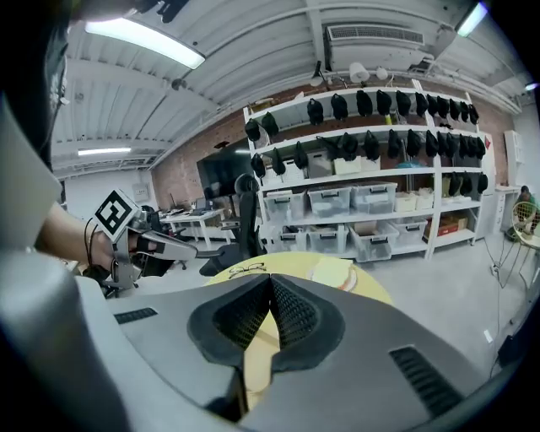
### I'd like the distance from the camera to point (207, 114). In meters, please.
2.26

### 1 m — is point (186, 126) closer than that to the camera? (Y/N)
N

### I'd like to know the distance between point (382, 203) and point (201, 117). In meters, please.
3.38

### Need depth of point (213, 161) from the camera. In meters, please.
1.89

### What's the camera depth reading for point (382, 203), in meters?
1.00

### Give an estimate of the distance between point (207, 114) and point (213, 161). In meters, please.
1.49

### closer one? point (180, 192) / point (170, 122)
point (170, 122)

